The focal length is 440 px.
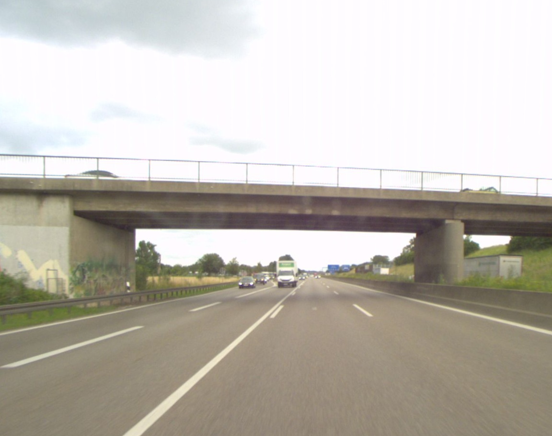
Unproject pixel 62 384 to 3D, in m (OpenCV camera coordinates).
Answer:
(-3.39, 2.68, 6.96)

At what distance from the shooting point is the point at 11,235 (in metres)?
23.0

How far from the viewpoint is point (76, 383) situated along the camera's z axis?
275 inches

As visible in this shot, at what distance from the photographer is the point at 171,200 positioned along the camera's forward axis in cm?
2441

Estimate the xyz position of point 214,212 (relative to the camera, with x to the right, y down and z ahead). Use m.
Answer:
(-3.25, -0.20, 24.58)

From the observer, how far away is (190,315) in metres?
18.3

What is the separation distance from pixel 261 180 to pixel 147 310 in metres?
8.88

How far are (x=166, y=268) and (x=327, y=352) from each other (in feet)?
121

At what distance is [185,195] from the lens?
2366 centimetres

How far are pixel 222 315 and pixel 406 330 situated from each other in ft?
28.7

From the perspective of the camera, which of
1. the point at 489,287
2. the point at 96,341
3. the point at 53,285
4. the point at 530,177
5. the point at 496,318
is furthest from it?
the point at 530,177

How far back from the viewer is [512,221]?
2679cm

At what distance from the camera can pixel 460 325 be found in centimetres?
1229

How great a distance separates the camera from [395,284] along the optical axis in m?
33.0

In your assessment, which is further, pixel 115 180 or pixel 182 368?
pixel 115 180

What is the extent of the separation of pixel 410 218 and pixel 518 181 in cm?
667

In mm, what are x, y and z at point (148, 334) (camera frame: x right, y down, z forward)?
(-3618, 3394, 12535)

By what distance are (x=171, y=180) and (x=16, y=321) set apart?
32.1ft

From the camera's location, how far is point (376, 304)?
69.4 ft

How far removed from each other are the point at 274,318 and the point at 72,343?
7080 mm

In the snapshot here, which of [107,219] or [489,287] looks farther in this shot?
[107,219]

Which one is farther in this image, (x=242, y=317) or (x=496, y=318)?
(x=242, y=317)

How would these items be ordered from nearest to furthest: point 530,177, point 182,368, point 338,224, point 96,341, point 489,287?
point 182,368, point 96,341, point 489,287, point 530,177, point 338,224
